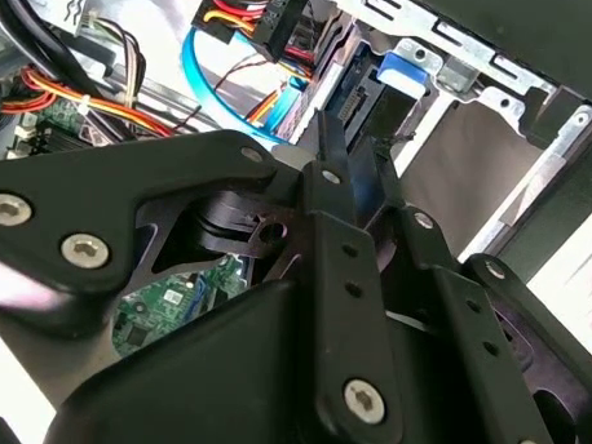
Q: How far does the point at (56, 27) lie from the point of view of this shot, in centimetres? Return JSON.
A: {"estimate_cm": 28.3}
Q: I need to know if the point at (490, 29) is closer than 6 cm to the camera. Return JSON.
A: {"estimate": false}
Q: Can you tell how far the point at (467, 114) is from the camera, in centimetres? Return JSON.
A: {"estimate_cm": 29.8}
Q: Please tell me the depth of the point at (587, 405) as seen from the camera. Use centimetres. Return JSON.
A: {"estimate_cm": 9.3}
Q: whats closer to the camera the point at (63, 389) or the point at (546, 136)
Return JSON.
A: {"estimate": "point at (63, 389)"}
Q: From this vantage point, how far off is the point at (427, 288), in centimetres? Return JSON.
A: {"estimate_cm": 10.1}
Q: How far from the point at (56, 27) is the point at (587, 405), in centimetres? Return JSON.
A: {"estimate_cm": 30.3}
